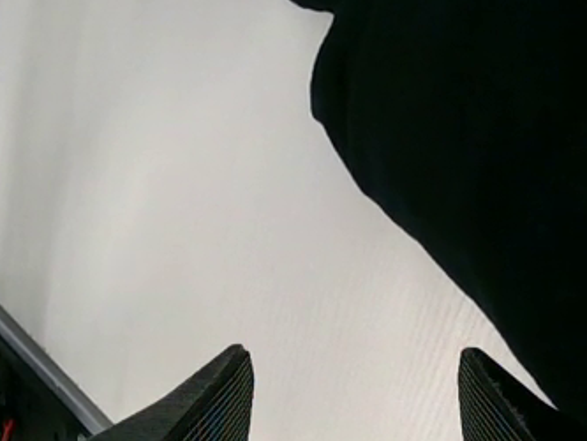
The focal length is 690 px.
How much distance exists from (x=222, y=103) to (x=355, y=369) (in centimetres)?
14.6

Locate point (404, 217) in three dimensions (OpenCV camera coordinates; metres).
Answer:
(0.036, -0.001, 0.219)

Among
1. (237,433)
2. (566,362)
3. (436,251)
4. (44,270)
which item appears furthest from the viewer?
(44,270)

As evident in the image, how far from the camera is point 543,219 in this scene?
7.08 inches

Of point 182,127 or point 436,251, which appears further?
point 182,127

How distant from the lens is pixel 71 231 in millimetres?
455

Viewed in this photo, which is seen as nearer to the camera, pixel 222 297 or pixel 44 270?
pixel 222 297

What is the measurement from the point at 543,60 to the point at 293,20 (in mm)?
157

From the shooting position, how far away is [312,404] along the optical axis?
304mm

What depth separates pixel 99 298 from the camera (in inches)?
17.03

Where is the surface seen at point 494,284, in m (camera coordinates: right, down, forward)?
(0.058, 0.019, 0.194)

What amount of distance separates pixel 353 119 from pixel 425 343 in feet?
0.306

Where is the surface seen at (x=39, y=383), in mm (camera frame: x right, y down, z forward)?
(-170, 111, 476)

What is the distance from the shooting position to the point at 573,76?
0.560 ft

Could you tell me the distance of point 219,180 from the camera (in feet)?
1.144

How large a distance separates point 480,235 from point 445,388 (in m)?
0.085

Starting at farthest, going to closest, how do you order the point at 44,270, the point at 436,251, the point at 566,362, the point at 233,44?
the point at 44,270 → the point at 233,44 → the point at 436,251 → the point at 566,362

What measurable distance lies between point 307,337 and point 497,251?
0.134 meters

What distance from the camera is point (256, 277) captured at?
33.0 cm

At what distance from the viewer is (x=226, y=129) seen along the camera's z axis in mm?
345

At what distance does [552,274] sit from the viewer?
0.593 feet

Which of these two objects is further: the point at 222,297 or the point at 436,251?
the point at 222,297
